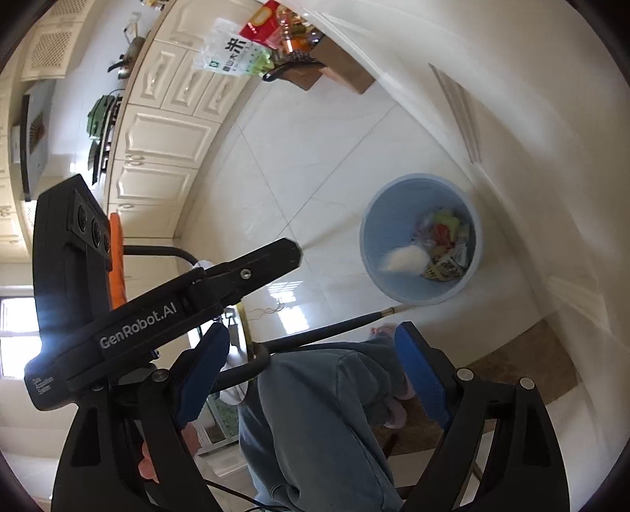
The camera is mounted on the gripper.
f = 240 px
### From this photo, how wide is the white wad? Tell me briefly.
That'd be about 2.8 inches.

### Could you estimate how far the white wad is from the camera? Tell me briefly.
Roughly 23.5 inches from the viewpoint.

